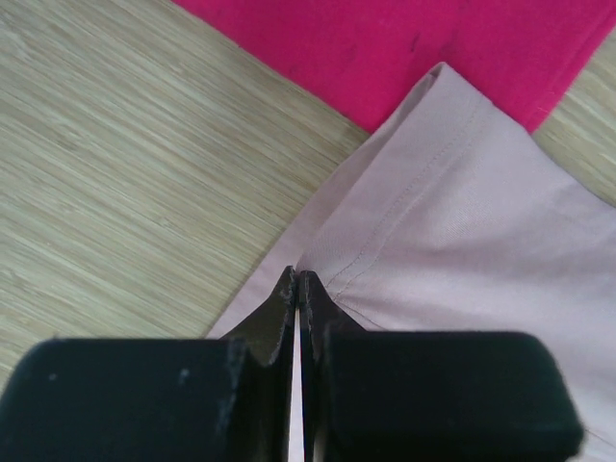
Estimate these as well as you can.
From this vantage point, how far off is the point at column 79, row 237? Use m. 0.205
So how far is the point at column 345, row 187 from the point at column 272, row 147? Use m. 0.040
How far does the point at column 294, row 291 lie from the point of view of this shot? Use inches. 5.1
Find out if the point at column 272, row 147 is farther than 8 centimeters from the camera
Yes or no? Yes
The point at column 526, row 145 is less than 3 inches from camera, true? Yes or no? No
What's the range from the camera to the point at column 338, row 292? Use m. 0.193
